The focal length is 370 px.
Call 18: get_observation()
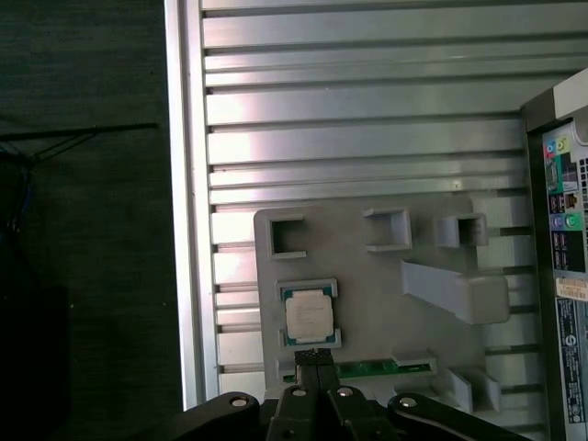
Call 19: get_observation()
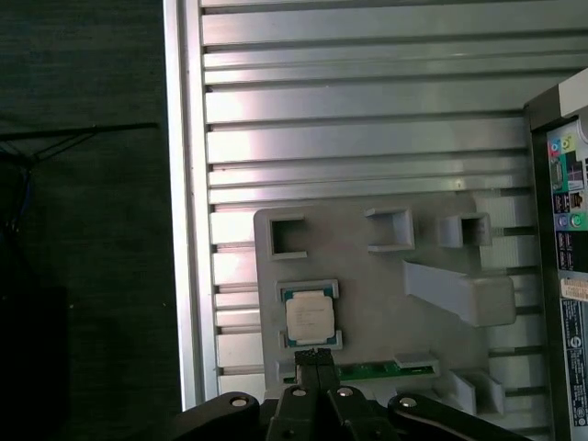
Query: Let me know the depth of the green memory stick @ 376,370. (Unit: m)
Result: 0.335 meters
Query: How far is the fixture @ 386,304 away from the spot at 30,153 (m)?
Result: 1.250 meters
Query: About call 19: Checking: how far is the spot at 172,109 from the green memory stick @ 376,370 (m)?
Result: 0.318 meters
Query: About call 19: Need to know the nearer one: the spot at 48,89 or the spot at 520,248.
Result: the spot at 520,248
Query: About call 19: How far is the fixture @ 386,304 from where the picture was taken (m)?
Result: 0.352 meters
